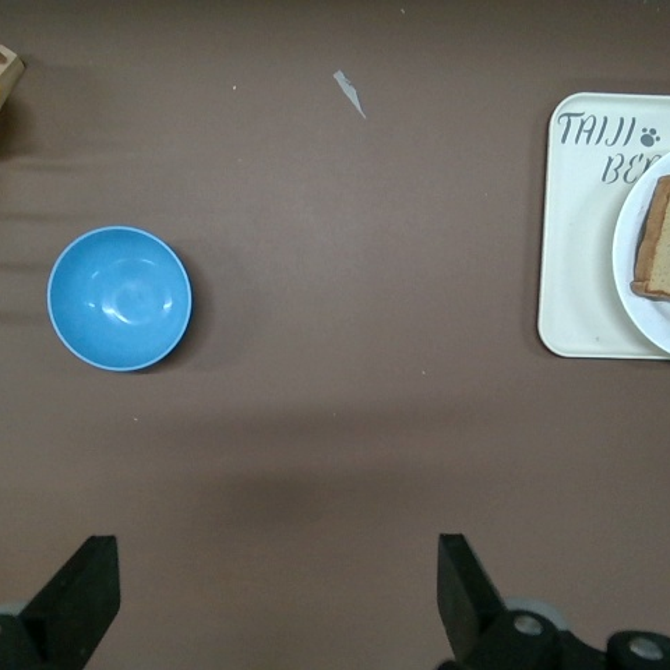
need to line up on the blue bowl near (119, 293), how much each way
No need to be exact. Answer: 18 cm left; 8 cm up
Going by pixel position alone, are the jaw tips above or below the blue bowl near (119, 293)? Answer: Below
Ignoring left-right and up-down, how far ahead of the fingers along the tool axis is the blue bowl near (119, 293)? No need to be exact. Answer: Roughly 38 cm
